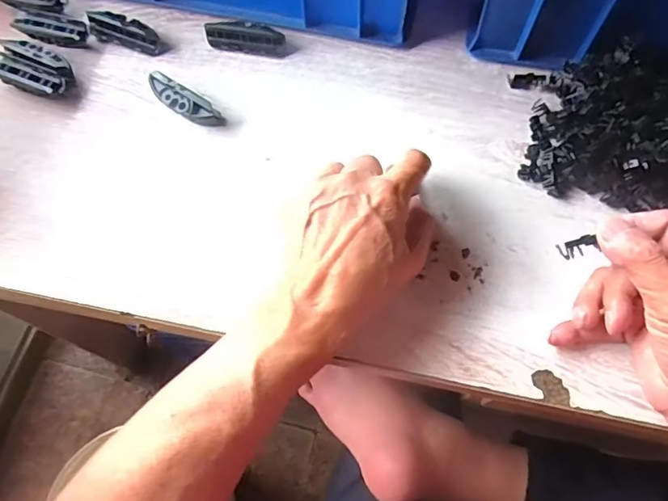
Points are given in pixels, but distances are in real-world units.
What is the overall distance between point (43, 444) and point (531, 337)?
101.5 cm

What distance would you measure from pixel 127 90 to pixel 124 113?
2.4cm

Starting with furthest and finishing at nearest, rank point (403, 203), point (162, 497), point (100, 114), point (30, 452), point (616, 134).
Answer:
point (30, 452) > point (100, 114) > point (616, 134) > point (403, 203) > point (162, 497)

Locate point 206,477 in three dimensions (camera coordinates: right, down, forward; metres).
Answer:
(-0.070, 0.126, 0.282)

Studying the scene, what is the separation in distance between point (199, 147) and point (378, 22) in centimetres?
19.1

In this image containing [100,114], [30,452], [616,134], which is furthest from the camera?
[30,452]

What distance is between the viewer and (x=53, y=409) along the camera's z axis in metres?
1.063

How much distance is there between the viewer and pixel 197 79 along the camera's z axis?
44.6cm

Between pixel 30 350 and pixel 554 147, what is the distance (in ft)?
3.719

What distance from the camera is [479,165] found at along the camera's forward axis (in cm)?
41.2

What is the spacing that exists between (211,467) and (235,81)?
0.313 meters

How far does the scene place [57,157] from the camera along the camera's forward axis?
420mm

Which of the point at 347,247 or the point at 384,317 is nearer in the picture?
the point at 347,247

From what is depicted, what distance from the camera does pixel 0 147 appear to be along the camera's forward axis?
422mm

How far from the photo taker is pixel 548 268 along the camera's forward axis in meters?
0.368

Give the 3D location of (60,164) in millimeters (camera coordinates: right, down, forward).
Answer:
(-224, -70, 417)

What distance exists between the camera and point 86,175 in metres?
0.412

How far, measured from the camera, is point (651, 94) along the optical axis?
0.386 meters

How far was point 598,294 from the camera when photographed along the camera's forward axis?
0.333 metres

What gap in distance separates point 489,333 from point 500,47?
0.819 feet

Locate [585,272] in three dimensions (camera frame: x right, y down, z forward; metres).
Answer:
(0.178, 0.016, 0.360)

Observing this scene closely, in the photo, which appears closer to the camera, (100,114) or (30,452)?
(100,114)

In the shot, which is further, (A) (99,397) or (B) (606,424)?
(A) (99,397)
